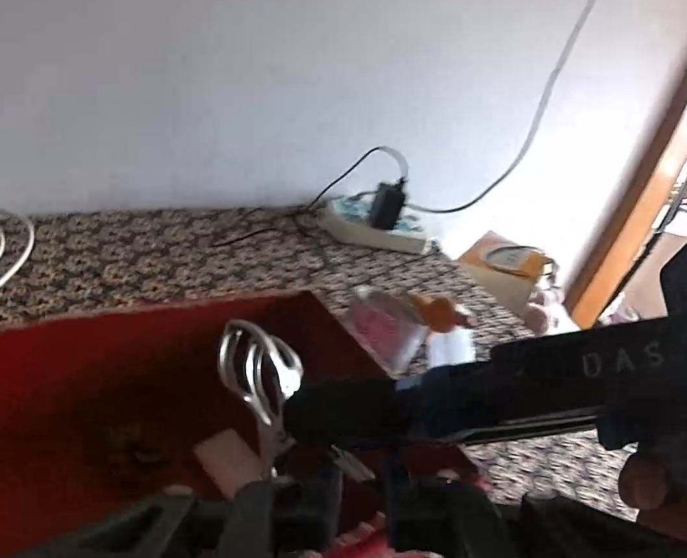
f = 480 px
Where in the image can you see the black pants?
Black pants not found
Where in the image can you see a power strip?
(355, 227)
